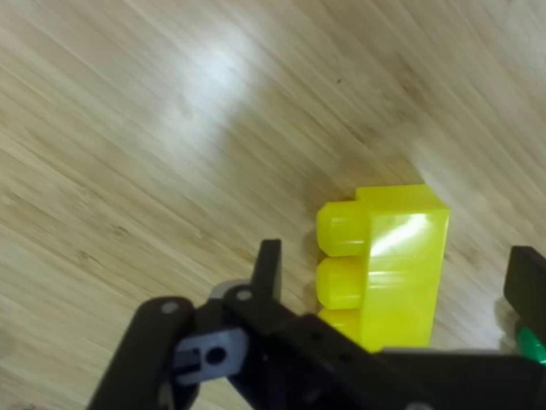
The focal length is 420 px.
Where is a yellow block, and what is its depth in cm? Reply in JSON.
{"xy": [381, 231], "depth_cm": 18.1}
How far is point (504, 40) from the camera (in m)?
0.186
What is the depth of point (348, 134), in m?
0.198
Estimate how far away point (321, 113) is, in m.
0.192
